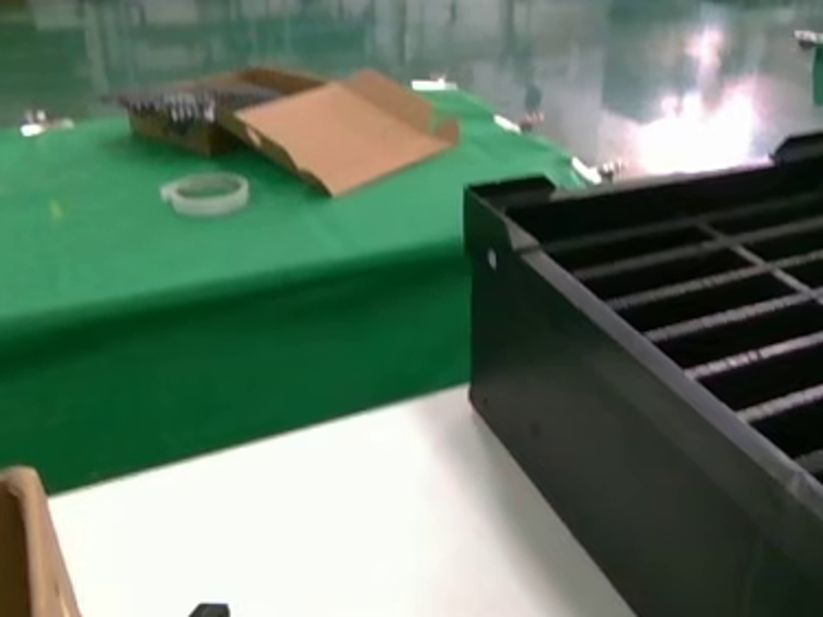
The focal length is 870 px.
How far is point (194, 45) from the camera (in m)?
4.622
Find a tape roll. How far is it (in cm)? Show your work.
Pixel: (207, 192)
Edges: (161, 195), (249, 195)
Span in the image = 249 - 161 = 88 px
Real span: about 9.6 cm
Depth = focal length * real span / span in the image = 870 * 9.6 / 88 = 94.9 cm
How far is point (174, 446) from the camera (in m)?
0.819
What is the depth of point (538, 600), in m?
0.456
